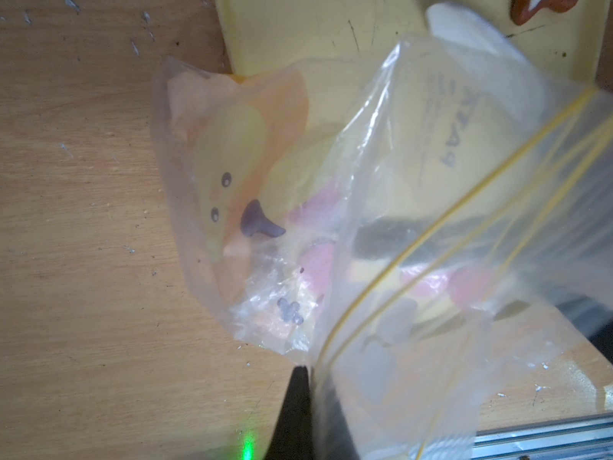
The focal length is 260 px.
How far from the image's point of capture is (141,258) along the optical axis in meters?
0.191

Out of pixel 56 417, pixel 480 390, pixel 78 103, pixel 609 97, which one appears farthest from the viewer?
pixel 480 390

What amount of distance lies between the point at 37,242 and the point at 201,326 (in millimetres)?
126

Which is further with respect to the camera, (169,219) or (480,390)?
(480,390)

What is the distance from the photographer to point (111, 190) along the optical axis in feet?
0.562

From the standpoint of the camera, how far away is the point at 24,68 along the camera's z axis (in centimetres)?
14.4

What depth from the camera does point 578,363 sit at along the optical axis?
0.294m

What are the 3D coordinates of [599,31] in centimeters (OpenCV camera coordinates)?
(18.9, -12.1, 16.7)

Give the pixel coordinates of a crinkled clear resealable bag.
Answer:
(426, 179)

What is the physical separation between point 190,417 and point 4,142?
254 mm

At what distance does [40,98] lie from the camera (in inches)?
5.87

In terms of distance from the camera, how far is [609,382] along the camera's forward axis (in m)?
0.315

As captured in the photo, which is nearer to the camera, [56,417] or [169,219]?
[169,219]

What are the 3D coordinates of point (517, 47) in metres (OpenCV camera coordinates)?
(0.135, -0.109, 0.165)

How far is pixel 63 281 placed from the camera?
190 mm

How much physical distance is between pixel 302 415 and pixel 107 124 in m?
0.184

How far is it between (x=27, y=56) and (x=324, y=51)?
165 millimetres

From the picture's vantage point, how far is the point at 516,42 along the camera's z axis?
0.539 feet
